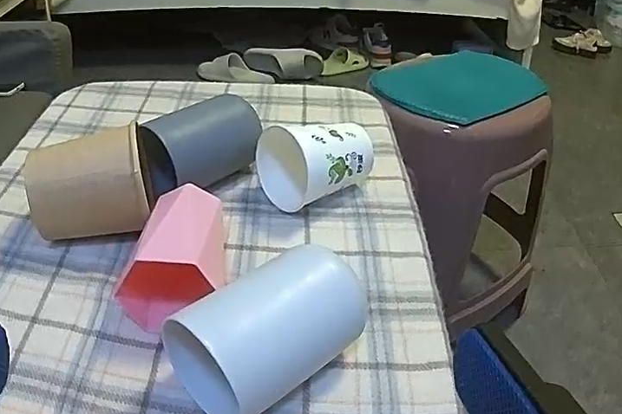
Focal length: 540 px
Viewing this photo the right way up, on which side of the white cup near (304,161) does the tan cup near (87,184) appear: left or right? left
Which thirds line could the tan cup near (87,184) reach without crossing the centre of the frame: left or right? left
